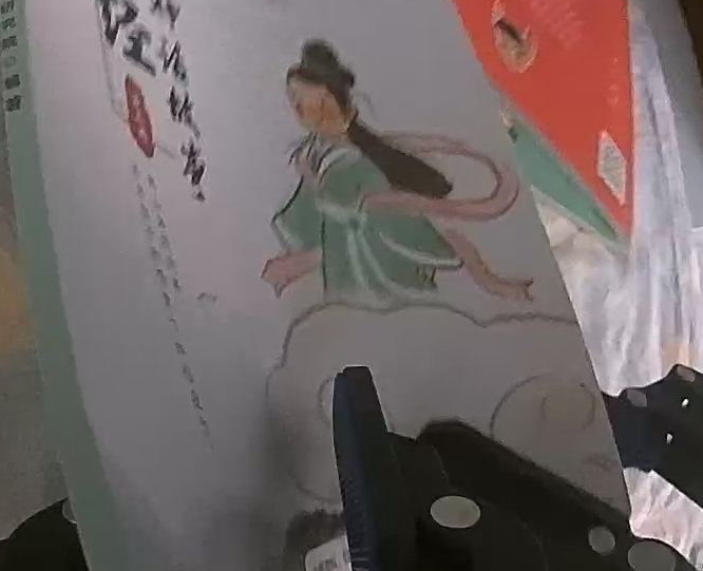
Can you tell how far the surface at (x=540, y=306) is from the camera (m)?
0.168 m
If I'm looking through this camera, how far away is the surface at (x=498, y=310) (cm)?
16.5 cm
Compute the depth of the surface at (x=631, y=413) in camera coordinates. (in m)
0.174 m
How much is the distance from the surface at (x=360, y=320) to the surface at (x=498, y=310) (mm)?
38 mm
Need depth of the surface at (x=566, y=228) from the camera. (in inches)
11.3 in
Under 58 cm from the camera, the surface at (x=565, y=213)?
Yes
